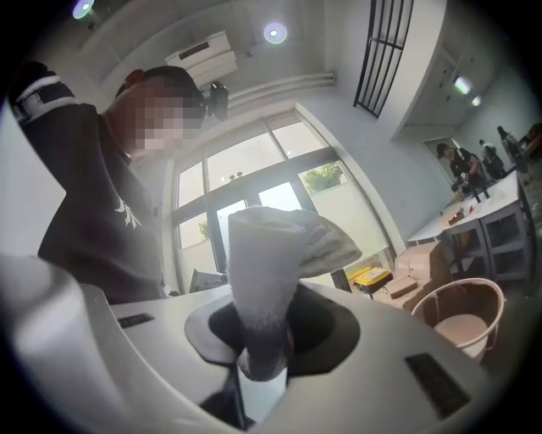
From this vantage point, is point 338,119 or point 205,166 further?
point 205,166

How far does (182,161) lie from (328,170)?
145.91 inches

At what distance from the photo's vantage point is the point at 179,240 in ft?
7.264

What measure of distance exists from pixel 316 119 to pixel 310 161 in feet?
3.497

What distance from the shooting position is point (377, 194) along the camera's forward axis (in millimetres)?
1593

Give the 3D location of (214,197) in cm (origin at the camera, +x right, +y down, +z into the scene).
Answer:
(-114.0, -36.6, 228.5)

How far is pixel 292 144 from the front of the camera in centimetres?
254.6

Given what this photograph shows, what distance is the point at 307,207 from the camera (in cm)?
198.5

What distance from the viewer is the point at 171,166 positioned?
269.3 cm

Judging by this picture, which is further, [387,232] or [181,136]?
[181,136]

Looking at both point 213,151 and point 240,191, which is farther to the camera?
point 213,151

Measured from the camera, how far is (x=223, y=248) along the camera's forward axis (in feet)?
6.555

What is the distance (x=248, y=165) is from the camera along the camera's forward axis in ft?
8.217

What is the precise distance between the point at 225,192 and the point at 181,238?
1.319 metres

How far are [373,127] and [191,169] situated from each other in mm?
4369

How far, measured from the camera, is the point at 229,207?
2.236 meters

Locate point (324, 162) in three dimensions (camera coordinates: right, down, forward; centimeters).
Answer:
(97.2, -104.6, 227.4)

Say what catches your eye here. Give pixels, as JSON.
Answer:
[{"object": "white cloth", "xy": [271, 255]}]
